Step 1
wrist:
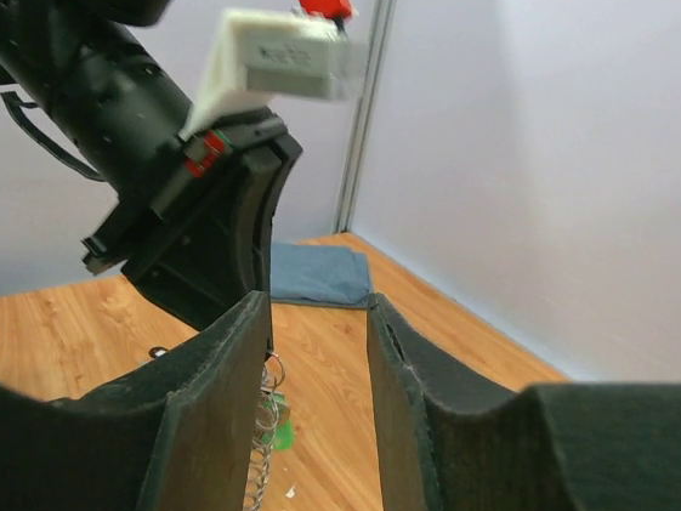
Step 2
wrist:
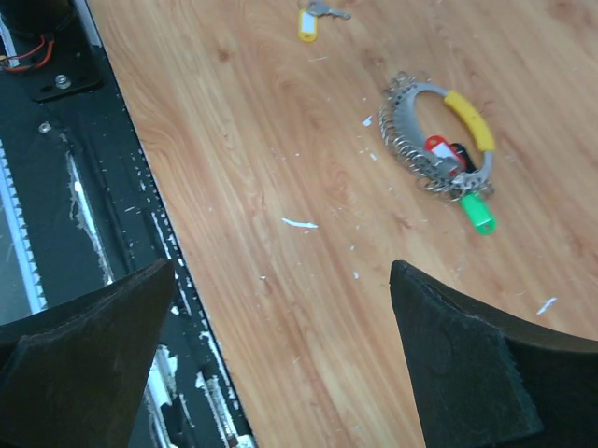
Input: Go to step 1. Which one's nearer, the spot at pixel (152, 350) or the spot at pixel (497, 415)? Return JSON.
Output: {"result": "spot at pixel (497, 415)"}
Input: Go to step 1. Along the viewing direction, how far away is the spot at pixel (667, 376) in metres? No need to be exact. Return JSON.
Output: {"result_m": 0.66}
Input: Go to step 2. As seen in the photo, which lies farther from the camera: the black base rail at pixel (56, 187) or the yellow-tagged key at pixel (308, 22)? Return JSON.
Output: {"result": "yellow-tagged key"}
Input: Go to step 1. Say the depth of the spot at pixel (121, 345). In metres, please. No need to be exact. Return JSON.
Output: {"result_m": 0.64}
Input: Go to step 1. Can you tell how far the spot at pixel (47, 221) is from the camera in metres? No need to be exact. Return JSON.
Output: {"result_m": 0.73}
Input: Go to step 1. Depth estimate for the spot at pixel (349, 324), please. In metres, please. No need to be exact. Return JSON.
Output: {"result_m": 0.77}
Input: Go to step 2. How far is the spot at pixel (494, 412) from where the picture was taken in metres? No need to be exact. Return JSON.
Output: {"result_m": 0.07}
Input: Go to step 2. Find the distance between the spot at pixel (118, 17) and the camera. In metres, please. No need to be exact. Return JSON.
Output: {"result_m": 0.40}
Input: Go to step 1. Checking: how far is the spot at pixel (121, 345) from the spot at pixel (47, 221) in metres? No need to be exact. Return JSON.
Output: {"result_m": 0.26}
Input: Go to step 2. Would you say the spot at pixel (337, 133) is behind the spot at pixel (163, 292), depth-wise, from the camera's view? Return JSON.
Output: {"result": true}
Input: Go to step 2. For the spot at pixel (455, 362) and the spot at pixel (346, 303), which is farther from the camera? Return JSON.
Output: {"result": "spot at pixel (346, 303)"}
